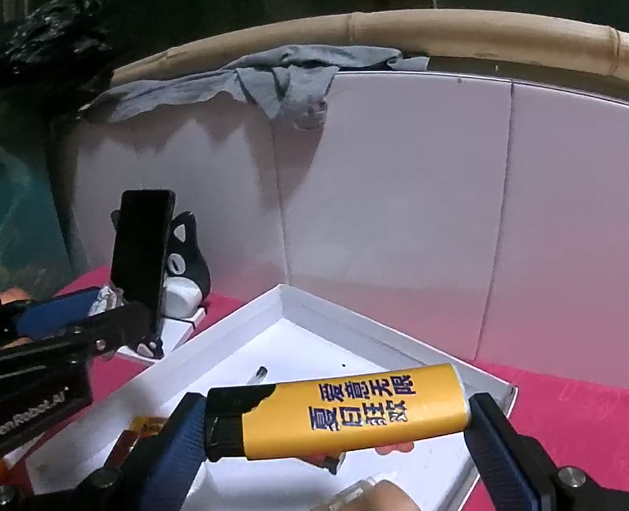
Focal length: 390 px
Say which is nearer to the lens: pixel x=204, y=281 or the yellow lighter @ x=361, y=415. yellow lighter @ x=361, y=415
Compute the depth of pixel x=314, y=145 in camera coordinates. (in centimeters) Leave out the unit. 32.2
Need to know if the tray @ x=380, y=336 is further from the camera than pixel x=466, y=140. Yep.
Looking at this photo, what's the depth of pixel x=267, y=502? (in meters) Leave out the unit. 0.229
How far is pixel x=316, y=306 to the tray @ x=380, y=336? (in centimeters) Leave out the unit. 7.2
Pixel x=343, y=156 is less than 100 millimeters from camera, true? Nope.
